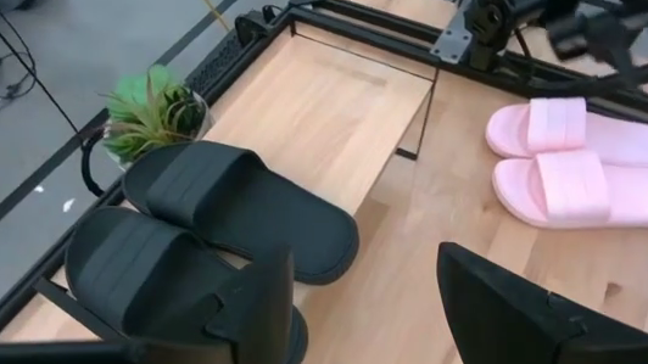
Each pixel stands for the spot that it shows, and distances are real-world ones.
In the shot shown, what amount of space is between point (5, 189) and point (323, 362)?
1.865 metres

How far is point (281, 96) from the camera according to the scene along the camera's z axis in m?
0.471

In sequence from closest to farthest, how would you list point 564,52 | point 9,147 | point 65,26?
point 564,52, point 9,147, point 65,26

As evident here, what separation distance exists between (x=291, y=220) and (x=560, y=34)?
337mm

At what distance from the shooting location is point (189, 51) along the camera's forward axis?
208.9 centimetres

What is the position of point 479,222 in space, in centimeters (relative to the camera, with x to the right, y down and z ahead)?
(21.2, 5.5, 53.0)

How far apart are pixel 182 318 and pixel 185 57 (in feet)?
7.284

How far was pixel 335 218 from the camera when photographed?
35.2cm

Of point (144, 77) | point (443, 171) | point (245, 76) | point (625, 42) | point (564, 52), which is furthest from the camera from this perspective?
point (245, 76)

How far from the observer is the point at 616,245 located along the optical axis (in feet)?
1.634

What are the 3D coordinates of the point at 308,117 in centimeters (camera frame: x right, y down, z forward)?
(-1.7, -7.2, 44.8)

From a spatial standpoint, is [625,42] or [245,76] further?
[245,76]

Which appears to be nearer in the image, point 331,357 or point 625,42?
point 625,42

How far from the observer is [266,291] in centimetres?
7.5

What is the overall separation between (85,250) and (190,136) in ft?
0.598

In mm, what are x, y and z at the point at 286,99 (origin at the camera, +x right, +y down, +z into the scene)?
(-43, -97, 468)

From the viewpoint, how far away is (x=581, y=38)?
0.396m

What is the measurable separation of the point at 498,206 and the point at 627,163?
0.616ft

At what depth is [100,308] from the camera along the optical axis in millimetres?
299

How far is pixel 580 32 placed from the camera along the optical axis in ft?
1.289

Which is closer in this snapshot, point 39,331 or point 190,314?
point 190,314

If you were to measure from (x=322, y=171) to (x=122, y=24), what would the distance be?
2.323 meters

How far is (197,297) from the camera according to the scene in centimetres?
32.3
